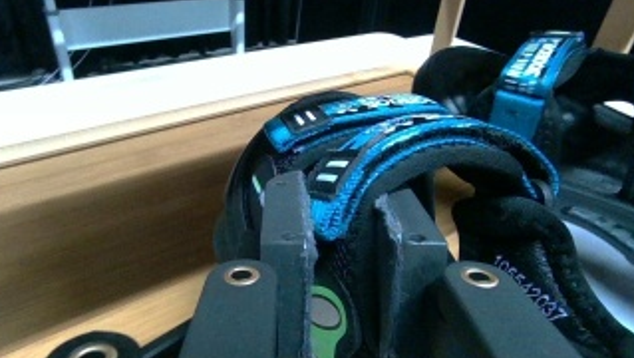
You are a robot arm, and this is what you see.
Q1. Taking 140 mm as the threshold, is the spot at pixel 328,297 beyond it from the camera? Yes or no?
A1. no

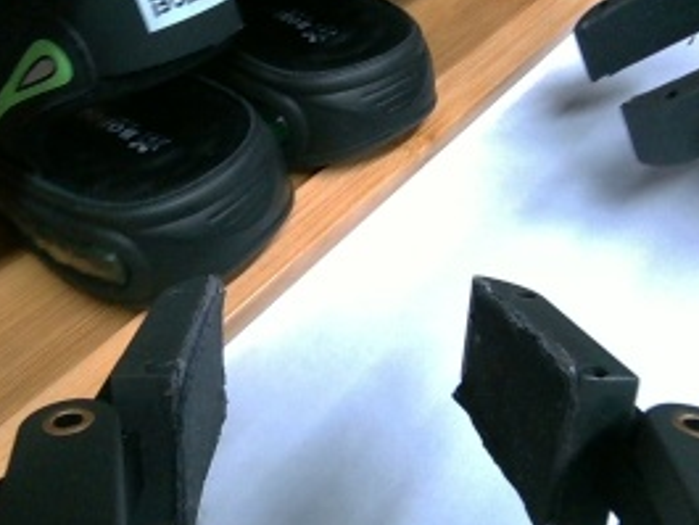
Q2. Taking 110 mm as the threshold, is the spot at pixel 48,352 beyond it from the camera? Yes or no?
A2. yes

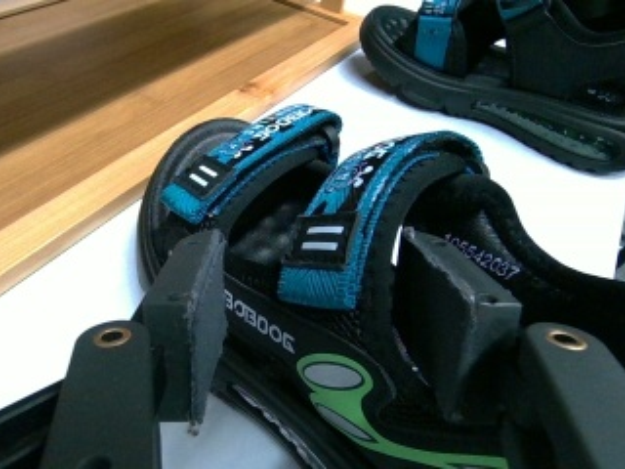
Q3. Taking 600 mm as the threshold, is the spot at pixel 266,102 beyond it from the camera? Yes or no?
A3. no

